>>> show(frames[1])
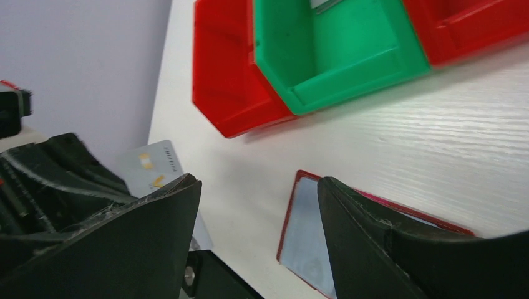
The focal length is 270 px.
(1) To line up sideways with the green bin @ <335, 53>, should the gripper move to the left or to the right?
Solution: Right.
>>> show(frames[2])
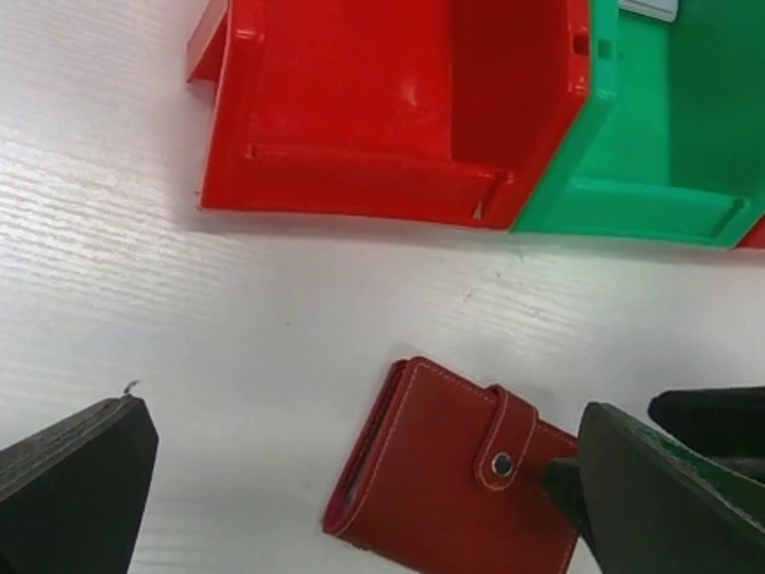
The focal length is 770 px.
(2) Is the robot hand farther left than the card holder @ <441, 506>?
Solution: Yes.
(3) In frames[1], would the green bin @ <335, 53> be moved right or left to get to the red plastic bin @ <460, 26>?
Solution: Right.
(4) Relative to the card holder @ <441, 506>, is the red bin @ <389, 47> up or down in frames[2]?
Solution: Up.
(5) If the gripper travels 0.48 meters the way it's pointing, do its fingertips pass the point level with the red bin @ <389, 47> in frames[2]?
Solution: Yes.
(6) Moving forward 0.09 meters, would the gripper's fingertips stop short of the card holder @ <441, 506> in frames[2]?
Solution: No.
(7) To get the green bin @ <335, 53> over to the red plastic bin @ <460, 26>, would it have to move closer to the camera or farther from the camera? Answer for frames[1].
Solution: Closer.
